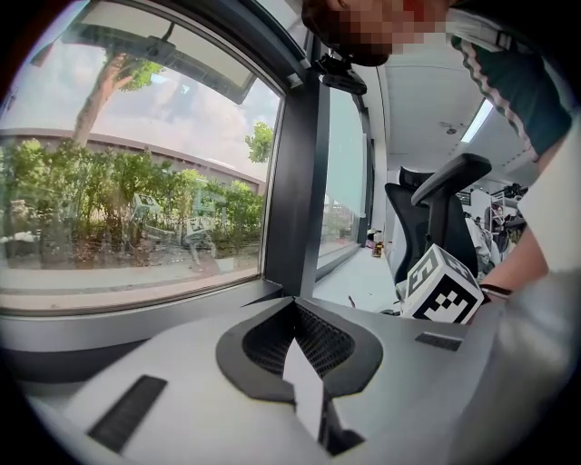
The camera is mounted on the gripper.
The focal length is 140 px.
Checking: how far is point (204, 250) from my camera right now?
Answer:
24.2 cm
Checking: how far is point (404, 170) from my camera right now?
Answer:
63.7 cm
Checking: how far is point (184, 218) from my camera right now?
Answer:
20.5 cm
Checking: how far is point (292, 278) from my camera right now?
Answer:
29.9 cm
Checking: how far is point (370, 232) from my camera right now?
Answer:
173.8 cm
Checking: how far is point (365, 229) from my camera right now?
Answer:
170.4 cm
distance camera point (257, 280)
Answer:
33.3 cm
